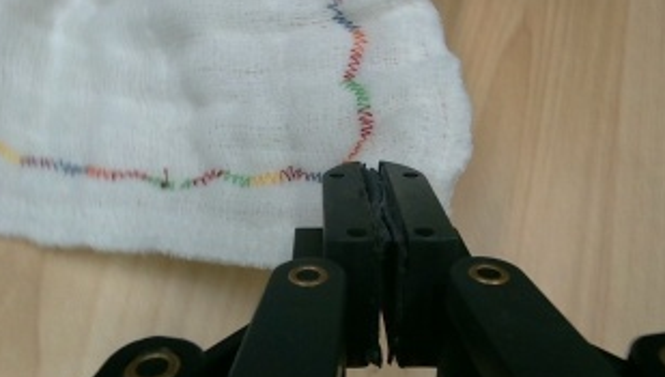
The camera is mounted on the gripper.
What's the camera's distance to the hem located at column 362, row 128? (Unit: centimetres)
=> 14.5
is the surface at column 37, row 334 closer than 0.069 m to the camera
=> no
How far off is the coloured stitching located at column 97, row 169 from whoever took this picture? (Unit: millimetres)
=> 161
